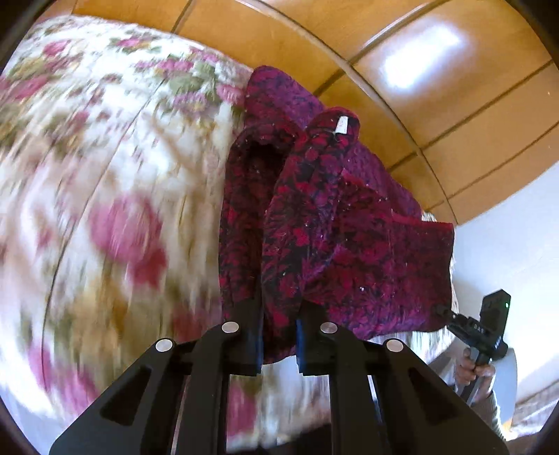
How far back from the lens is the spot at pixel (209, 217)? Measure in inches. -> Approx. 6.4 in.
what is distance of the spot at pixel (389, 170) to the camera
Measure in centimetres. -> Approx. 67.1 cm.
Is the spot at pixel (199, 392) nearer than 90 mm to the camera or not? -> Yes.
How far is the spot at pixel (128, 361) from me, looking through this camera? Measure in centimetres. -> Approx. 8.3 cm.
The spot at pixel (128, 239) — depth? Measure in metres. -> Approx. 0.114 m.
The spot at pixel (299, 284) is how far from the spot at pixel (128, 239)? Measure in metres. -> Approx. 0.106 m.
